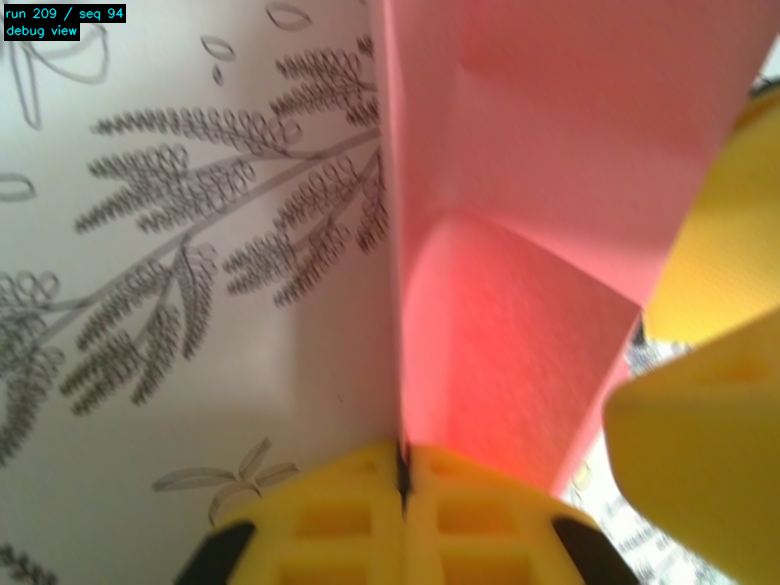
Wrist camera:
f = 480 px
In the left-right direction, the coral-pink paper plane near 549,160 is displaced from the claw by 30 mm right.
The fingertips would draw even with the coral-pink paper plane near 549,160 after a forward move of 32 mm.
